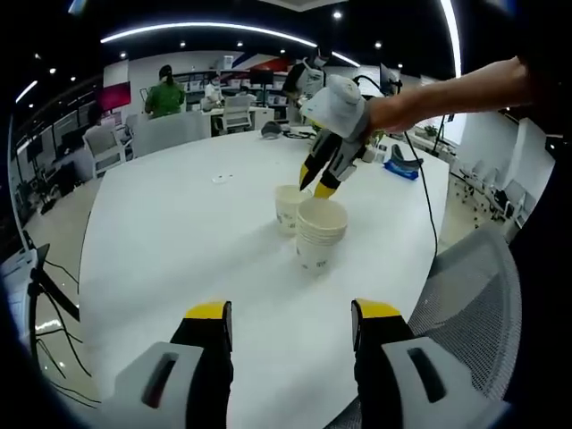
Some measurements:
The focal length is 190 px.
Q1. Please report the distance between the lens and the point at [331, 100]. Give it in inches.
A1. around 7.8 inches

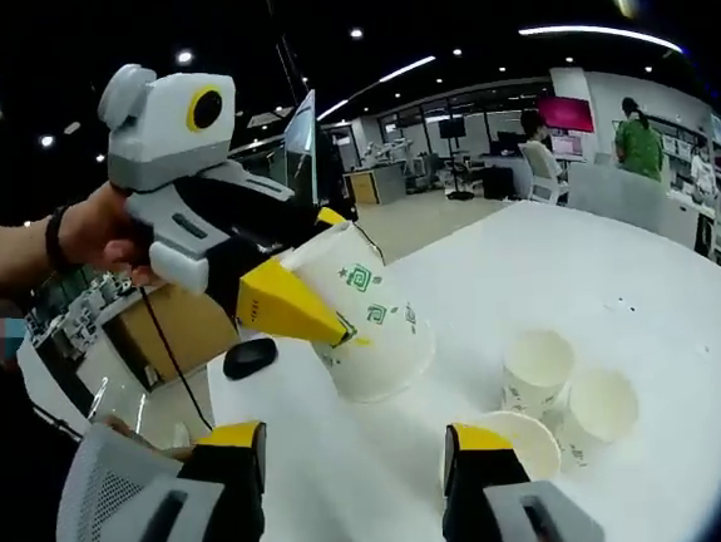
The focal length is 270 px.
Q2. Please report the distance between the lens and the point at [181, 161]. Give it in inches.
A2. around 4.4 inches

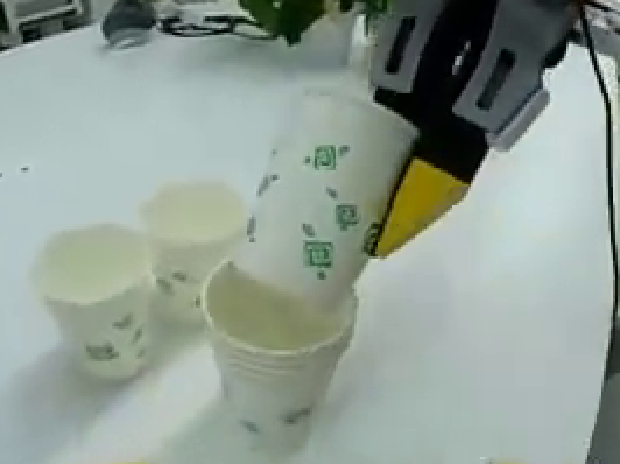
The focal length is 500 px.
Q3. Please report the distance between the lens and the point at [332, 232]. Give it in inches.
A3. around 7.7 inches

